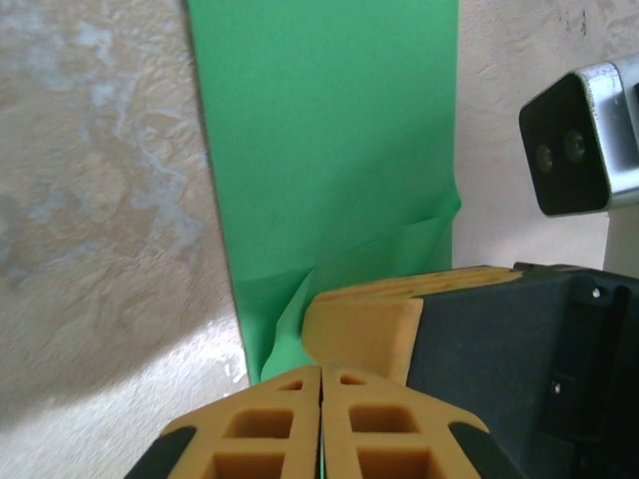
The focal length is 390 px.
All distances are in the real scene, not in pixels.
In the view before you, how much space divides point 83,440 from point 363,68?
0.124 metres

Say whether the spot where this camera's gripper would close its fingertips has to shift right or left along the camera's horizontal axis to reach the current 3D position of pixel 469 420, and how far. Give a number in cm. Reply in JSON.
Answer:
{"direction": "right", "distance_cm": 2.5}

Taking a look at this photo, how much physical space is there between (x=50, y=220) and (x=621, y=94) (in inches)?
5.58

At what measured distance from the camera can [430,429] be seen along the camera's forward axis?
6.2 cm

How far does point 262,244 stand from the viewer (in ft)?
0.358

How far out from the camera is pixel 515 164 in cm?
18.2

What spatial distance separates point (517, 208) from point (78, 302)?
0.190 metres

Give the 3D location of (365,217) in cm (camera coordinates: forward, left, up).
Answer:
(13.0, -1.7, 0.7)

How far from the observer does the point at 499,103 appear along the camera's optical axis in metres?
0.163

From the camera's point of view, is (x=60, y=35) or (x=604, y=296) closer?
(x=60, y=35)

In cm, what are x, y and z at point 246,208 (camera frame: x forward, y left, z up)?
(10.4, 1.8, 0.8)

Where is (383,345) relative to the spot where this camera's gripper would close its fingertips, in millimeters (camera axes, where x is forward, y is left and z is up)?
(4, -16, 7)

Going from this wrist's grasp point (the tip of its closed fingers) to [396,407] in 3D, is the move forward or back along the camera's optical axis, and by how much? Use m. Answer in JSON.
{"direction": "back", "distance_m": 0.023}

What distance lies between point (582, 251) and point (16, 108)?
30.5 centimetres

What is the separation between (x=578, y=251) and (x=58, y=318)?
0.288 m

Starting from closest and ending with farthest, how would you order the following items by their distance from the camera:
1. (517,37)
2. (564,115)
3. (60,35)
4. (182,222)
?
(60,35)
(182,222)
(564,115)
(517,37)

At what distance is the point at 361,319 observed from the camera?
4.09 inches

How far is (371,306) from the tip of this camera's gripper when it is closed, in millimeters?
23

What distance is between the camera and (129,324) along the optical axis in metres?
0.092

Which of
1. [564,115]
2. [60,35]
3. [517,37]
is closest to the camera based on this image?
[60,35]

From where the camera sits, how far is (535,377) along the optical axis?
3.73 inches

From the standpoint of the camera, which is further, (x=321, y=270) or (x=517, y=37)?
(x=517, y=37)

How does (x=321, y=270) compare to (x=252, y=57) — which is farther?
(x=321, y=270)

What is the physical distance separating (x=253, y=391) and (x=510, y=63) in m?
0.162

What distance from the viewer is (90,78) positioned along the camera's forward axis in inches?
3.01

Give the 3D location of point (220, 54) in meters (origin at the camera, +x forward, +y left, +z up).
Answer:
(0.090, 0.022, 0.043)

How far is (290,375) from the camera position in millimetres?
83
